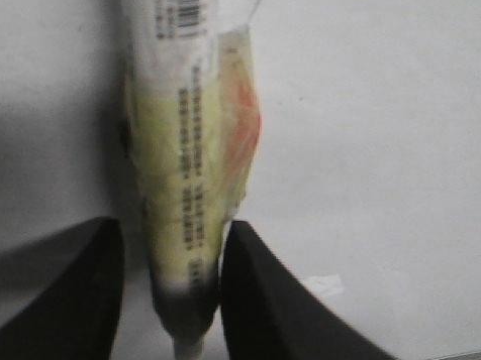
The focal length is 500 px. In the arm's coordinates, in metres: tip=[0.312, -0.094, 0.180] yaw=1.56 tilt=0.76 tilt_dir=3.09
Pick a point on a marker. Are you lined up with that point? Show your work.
Marker: at (190, 155)
Spot straight below the gripper: (173, 256)
Gap right in the picture ≈ 0.000 m
Gap up in the picture ≈ 0.012 m
Picture right, in the arm's axes = (cos(yaw), sin(yaw)) = (cos(1.56), sin(1.56)) = (0.011, 1.000)
Picture up, in the arm's axes = (-sin(yaw), cos(yaw)) = (-1.000, 0.011)
Move = gap right × picture right + gap up × picture up = 0.000 × (0.011, 1.000) + 0.012 × (-1.000, 0.011) = (-0.012, 0.000) m
Target = tip + move = (0.312, -0.094) + (-0.012, 0.000) = (0.300, -0.094) m
Distance to move = √((-0.012)² + 0.000²) = 0.012 m
Lined up (within 0.02 m)? 0.012 < 0.02, so yes
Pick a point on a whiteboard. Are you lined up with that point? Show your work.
Whiteboard: at (377, 146)
Spot straight below the gripper: (173, 256)
Gap right in the picture ≈ 0.051 m
Gap up in the picture ≈ 0.028 m
Picture right, in the arm's axes = (cos(yaw), sin(yaw)) = (cos(1.56), sin(1.56)) = (0.011, 1.000)
Picture up, in the arm's axes = (-sin(yaw), cos(yaw)) = (-1.000, 0.011)
Move = gap right × picture right + gap up × picture up = 0.051 × (0.011, 1.000) + 0.028 × (-1.000, 0.011) = (-0.027, 0.051) m
Target = tip + move = (0.312, -0.094) + (-0.027, 0.051) = (0.285, -0.043) m
Distance to move = √((-0.027)² + 0.051²) = 0.058 m
Lined up (within 0.02 m)? 0.058 ≥ 0.02, so no
